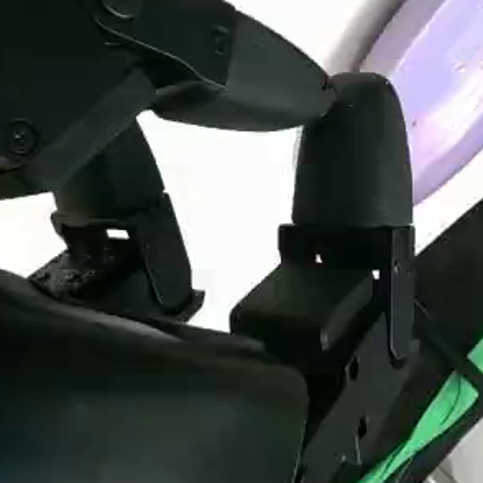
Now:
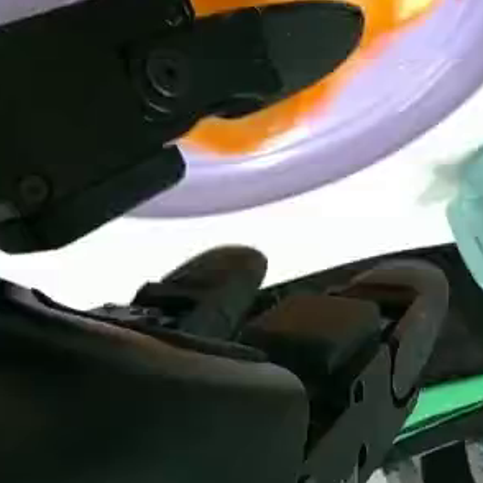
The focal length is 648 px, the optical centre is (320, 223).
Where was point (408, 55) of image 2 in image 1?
out of view
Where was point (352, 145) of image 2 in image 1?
out of view
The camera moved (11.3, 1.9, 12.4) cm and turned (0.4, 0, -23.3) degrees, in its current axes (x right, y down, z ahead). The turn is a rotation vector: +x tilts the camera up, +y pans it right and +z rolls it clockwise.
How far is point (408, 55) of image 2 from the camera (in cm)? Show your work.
Match in image 1: out of view, so can't triangulate
Estimated depth ≈ 27.1 cm
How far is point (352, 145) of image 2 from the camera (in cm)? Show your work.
Match in image 1: out of view, so can't triangulate
Estimated depth ≈ 30.4 cm
